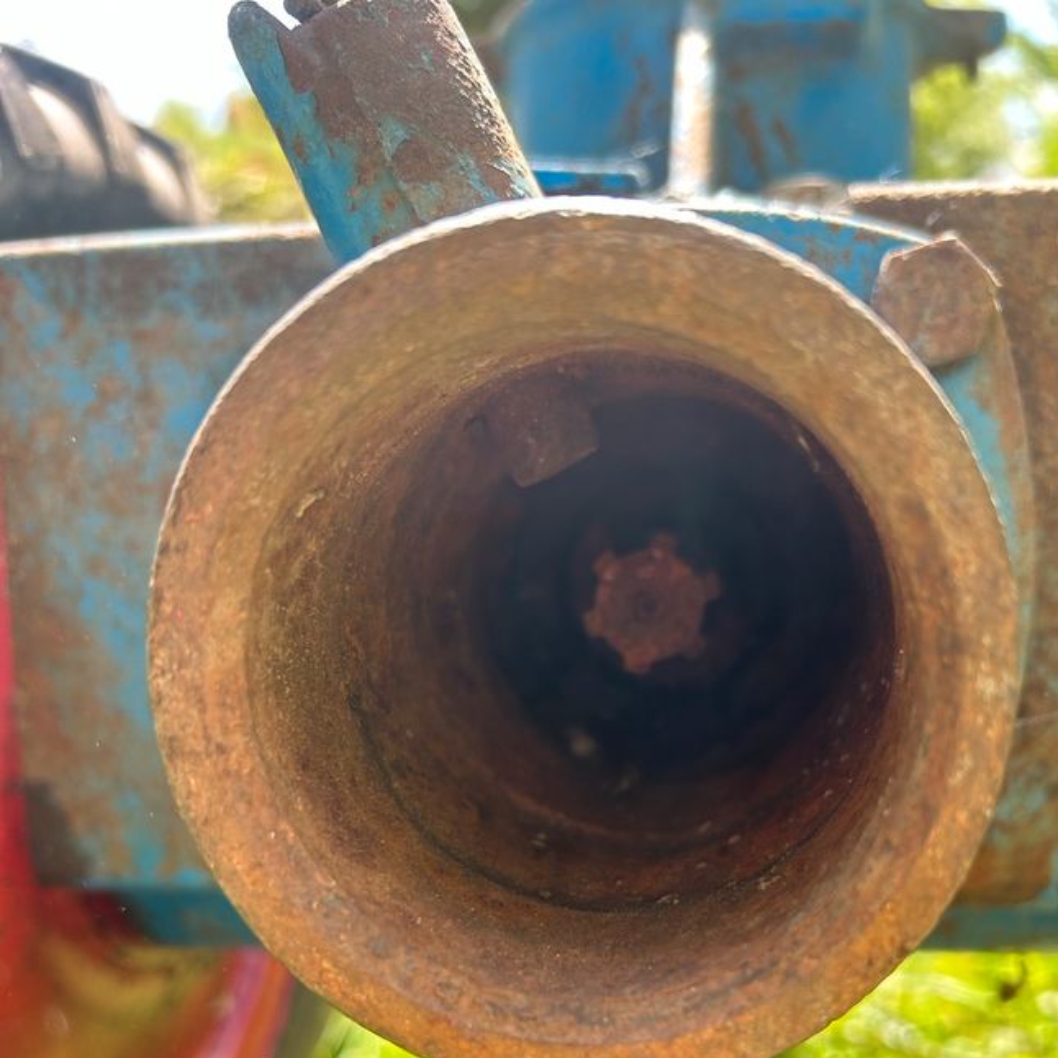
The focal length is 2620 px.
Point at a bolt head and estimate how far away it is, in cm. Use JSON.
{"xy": [937, 300], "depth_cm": 40.4}
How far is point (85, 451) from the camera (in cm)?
45.4
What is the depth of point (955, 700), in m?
0.354
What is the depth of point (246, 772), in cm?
37.3
